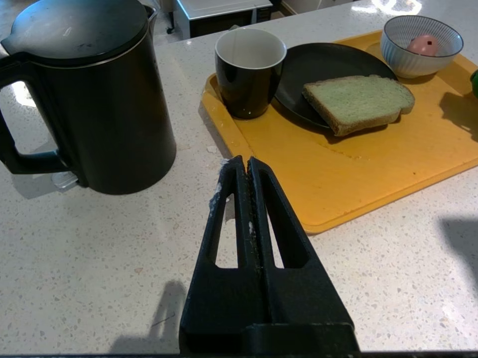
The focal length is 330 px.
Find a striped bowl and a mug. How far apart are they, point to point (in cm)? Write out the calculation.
Striped bowl: at (411, 64), depth ≈ 49.0 cm
Mug: at (249, 69), depth ≈ 38.6 cm
Gap across the image ≈ 26.1 cm
Depth gap = 49.0 - 38.6 = 10.4 cm
Total distance = √(gap across the image² + depth gap²) = √(26.1² + 10.4²) = 28.1 cm
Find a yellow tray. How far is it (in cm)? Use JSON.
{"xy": [374, 174], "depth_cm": 42.2}
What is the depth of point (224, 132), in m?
0.423
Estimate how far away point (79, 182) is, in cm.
39.6
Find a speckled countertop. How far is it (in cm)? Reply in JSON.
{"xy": [46, 258], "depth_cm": 35.1}
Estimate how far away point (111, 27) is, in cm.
27.6
